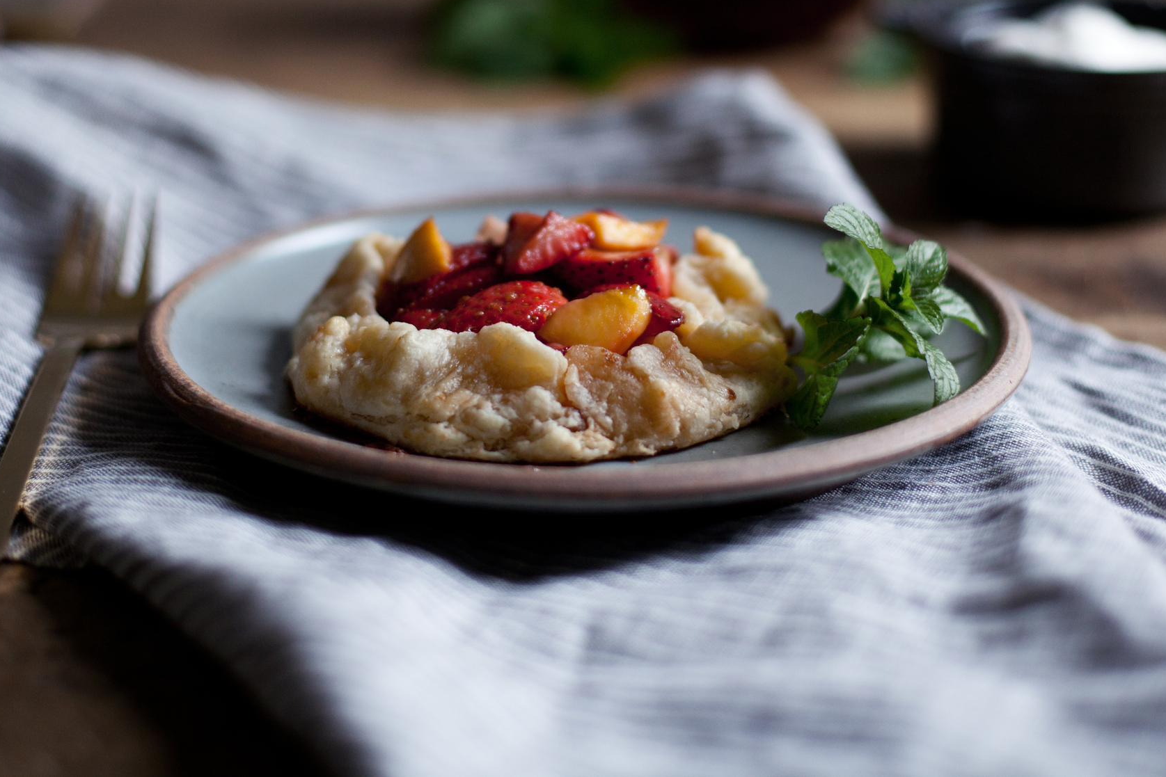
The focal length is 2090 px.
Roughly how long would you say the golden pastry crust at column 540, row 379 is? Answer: My estimate is 11.7cm.
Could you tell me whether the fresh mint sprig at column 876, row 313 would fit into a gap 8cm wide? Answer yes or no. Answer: yes
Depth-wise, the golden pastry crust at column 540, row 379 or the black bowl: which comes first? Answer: Should be the golden pastry crust.
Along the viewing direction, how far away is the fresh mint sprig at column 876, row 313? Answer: Close to 50.3cm.
